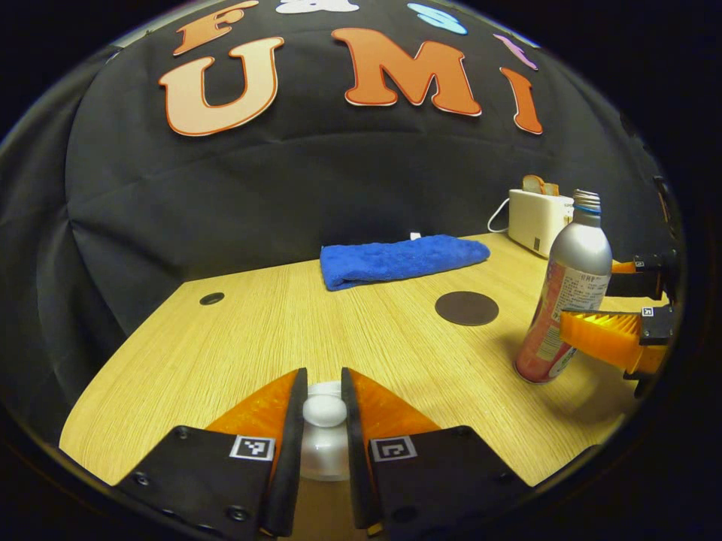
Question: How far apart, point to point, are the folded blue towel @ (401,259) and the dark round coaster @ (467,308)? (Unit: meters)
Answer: I get 0.182m.

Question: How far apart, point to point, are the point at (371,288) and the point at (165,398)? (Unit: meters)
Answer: I get 0.370m.

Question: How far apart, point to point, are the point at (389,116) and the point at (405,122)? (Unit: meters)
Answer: I get 0.042m.

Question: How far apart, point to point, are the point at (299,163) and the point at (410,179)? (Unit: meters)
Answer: I get 0.255m.

